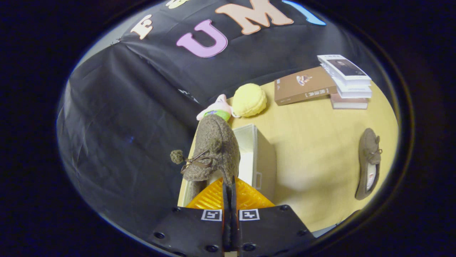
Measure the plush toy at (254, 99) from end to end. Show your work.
Actual span ≈ 14.8 cm
Edges: (232, 99), (267, 99)
Span in pixels = 267 − 232 = 35 px
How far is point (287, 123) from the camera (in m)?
0.400
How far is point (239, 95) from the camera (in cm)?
48.4
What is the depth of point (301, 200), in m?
0.237
